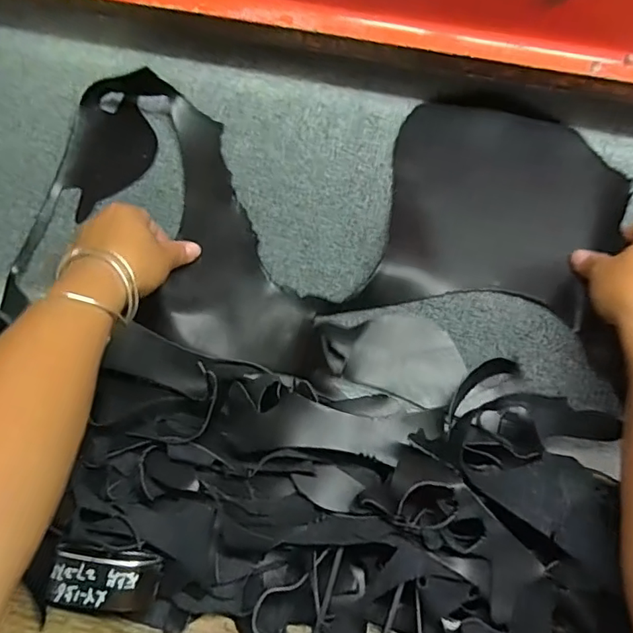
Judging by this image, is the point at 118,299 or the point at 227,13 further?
the point at 227,13

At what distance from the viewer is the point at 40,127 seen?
551 millimetres

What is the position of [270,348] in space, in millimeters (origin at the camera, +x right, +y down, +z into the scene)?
(-39, 27, 450)

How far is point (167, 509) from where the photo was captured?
43.0 centimetres

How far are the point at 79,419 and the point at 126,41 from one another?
0.452m

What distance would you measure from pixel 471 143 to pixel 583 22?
0.423ft

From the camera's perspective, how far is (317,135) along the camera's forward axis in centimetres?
53.0

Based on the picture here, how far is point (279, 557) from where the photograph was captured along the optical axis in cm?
41.1

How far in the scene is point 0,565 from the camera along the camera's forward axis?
0.266m

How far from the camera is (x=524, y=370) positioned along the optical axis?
433mm

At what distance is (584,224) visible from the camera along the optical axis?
46.2 cm

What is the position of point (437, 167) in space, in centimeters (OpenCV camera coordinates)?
(11.5, -14.1, 49.6)

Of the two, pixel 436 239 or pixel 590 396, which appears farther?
pixel 436 239

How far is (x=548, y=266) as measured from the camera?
18.13 inches

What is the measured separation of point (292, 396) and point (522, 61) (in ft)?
1.157

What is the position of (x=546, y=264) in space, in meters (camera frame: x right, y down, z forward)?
(0.202, -0.046, 0.461)

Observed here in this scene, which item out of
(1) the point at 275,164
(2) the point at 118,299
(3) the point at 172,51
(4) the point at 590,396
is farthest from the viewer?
(3) the point at 172,51

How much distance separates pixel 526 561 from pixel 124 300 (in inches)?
13.22

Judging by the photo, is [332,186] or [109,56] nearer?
[332,186]

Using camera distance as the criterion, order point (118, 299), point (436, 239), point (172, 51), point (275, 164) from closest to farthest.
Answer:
point (118, 299)
point (436, 239)
point (275, 164)
point (172, 51)

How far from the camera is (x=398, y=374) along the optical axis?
0.435 metres

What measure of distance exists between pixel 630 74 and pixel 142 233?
43.3 cm

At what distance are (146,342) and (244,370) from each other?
0.087 meters
